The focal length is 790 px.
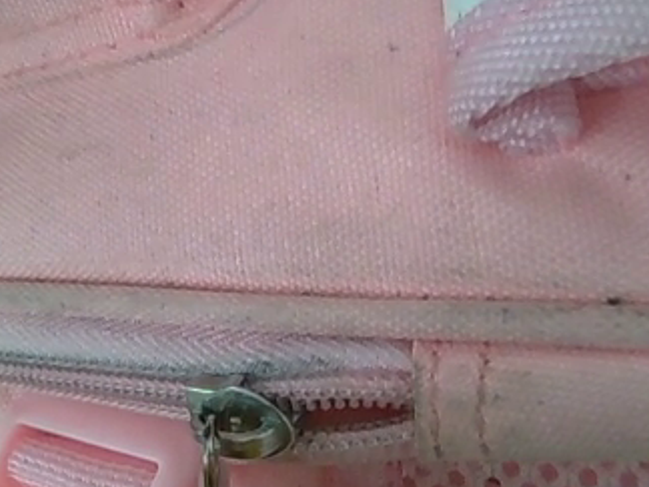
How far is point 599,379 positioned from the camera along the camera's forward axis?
0.295 ft

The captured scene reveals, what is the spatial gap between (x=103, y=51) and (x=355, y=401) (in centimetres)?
6.2

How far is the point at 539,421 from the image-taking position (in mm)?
92

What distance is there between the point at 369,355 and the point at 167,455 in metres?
0.03

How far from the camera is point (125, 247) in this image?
0.336ft

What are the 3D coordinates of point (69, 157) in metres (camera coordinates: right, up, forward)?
(-0.037, 0.012, 0.110)

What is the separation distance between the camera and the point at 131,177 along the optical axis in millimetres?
106

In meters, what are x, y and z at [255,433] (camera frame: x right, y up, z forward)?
(-0.008, -0.022, 0.091)

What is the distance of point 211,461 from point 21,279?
0.04 m

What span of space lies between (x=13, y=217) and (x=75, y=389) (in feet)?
0.09

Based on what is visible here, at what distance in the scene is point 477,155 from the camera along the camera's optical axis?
3.84 inches

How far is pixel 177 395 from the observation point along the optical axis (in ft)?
0.32

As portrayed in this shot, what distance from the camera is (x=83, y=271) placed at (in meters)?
0.10

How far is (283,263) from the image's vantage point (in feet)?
0.32

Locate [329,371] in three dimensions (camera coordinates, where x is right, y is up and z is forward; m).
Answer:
(0.000, -0.015, 0.094)

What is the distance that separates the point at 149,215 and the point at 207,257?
11 mm

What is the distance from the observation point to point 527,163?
9.7 cm
